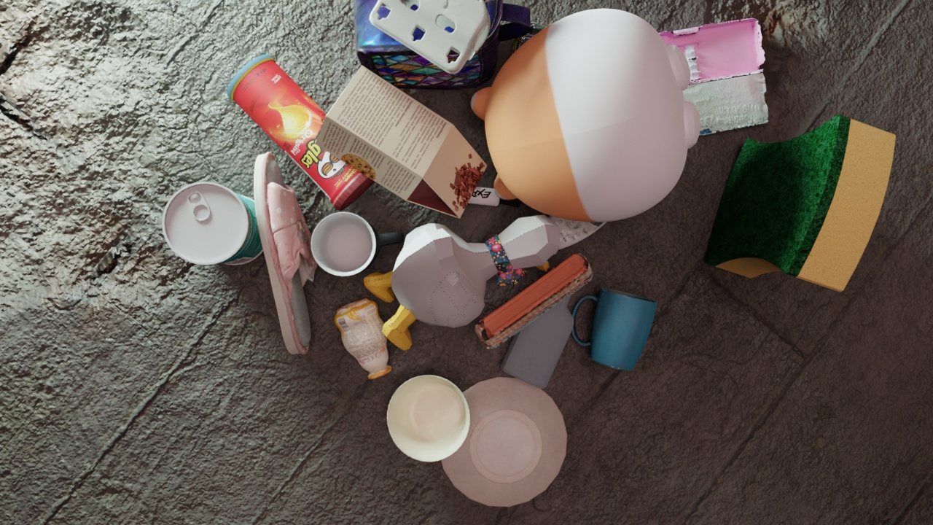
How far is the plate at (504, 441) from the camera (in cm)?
96.4
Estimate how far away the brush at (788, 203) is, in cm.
88.9
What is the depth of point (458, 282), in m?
0.816
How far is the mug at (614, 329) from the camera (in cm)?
96.0
